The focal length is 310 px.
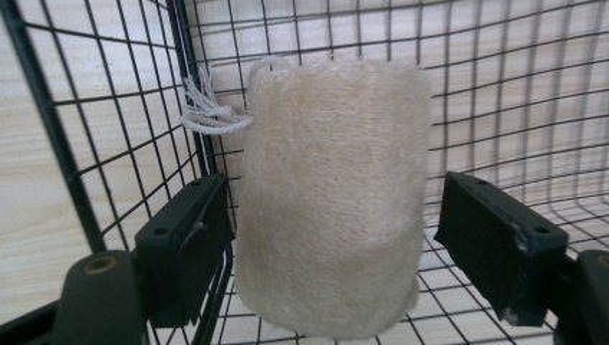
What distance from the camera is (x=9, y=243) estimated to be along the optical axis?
15.1 cm

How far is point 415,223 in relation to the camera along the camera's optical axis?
0.248 ft

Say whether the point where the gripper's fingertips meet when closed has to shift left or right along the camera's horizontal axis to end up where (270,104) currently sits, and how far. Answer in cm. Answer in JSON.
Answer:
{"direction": "left", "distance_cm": 1.8}

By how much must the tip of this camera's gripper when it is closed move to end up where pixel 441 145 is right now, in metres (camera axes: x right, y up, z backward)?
(0.056, 0.020, -0.034)

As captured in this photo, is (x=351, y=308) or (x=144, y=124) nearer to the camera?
(x=351, y=308)

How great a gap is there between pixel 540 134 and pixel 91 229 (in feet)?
0.59

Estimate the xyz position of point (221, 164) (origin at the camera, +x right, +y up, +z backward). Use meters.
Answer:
(-0.038, 0.004, -0.145)

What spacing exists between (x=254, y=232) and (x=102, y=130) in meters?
0.10

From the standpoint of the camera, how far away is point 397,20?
0.13 metres

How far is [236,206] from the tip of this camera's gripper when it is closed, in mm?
56

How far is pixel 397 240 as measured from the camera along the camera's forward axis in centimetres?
7.3

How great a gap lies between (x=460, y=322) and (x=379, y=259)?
14.6 centimetres

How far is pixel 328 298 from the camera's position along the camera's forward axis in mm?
74

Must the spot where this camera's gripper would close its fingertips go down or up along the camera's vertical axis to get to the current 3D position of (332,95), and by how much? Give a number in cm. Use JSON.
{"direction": "up", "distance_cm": 2.5}

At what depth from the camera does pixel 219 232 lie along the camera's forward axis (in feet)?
0.29

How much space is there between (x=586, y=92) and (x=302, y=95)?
151 mm

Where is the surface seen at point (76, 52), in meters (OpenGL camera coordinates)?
(-0.094, 0.049, -0.127)

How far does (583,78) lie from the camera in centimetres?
14.1

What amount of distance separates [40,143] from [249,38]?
104mm

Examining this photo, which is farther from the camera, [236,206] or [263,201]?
[236,206]

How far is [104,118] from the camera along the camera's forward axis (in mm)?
136

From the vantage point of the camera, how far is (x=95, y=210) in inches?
5.83

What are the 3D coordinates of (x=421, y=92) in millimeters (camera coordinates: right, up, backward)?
(28, 19, -74)

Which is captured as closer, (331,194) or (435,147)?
(331,194)

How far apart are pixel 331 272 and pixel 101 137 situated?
0.404ft
